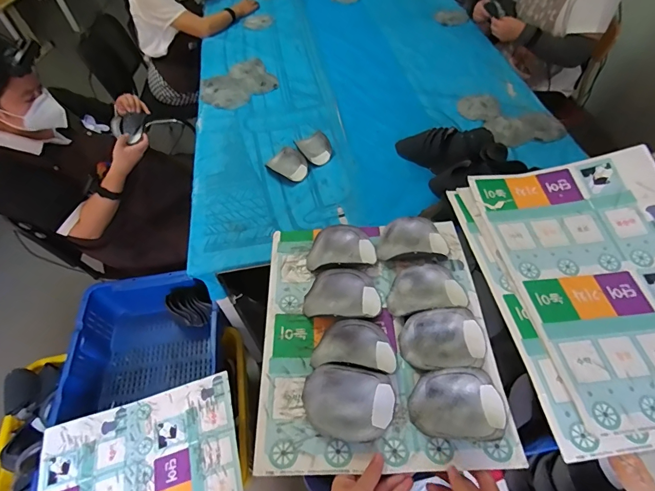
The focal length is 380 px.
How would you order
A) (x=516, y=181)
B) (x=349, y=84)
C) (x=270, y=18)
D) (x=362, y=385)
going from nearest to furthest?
1. (x=362, y=385)
2. (x=516, y=181)
3. (x=349, y=84)
4. (x=270, y=18)

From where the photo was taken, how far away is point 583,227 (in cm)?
78.4

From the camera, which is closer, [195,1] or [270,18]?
[270,18]

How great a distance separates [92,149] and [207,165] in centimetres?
38.2

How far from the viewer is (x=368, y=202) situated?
1102mm

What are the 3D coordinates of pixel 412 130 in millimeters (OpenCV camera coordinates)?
(288, -389, 1291)

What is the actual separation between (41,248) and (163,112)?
107.5 centimetres

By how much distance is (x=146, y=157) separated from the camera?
1287mm

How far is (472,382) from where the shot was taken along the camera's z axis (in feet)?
1.96

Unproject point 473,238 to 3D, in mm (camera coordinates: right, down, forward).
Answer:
(296, -15, 775)

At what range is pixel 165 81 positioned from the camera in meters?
1.97

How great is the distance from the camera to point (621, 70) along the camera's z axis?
2.06 metres

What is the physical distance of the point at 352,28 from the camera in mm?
1770

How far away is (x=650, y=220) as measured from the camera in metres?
0.78

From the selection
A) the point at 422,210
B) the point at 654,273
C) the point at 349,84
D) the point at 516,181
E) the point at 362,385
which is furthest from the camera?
the point at 349,84

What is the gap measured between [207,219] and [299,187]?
0.939 feet

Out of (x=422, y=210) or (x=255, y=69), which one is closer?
(x=422, y=210)

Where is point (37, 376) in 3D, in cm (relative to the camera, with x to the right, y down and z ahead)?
(-93.5, 42.5, 123.3)

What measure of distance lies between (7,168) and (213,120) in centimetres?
63.3

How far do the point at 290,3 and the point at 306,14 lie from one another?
0.15m

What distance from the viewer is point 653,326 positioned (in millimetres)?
664

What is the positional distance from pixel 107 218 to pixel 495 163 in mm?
1161
